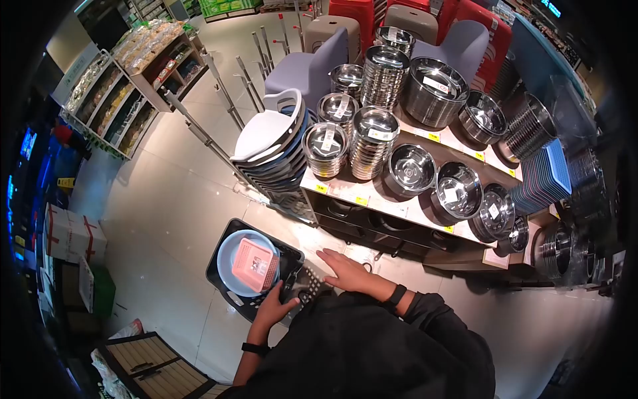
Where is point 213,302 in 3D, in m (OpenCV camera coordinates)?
(-0.782, 0.775, 1.205)

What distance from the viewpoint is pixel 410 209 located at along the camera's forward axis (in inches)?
24.54

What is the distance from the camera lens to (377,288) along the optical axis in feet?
1.391

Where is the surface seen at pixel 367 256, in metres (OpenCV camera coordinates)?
(0.326, 0.399, 1.308)

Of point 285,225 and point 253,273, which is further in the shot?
point 285,225

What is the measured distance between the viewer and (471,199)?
0.544 metres

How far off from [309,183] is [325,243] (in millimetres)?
800

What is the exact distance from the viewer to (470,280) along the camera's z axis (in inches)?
45.64

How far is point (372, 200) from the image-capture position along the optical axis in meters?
0.641

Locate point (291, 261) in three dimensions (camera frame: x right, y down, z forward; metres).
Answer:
(-0.183, 0.424, 1.287)

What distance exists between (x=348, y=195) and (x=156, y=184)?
2.355 metres

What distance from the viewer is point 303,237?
4.551 feet

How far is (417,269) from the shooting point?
1223 millimetres

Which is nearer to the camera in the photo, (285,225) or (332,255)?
(332,255)

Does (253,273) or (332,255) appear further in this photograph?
(253,273)

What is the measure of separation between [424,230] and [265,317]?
71.6 centimetres

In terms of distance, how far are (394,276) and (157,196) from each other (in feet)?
8.948

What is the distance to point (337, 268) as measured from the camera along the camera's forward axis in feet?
1.566

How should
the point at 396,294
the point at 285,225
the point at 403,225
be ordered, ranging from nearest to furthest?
1. the point at 396,294
2. the point at 403,225
3. the point at 285,225

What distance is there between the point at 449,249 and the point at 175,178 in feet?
9.003

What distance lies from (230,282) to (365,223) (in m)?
0.757

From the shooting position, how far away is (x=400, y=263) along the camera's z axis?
1.249 meters

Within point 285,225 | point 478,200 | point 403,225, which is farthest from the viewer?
point 285,225
